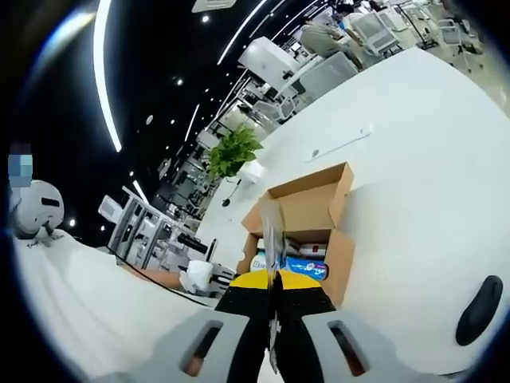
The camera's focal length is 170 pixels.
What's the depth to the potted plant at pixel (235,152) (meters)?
around 0.876 meters
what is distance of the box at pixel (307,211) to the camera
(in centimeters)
around 37.5 centimeters
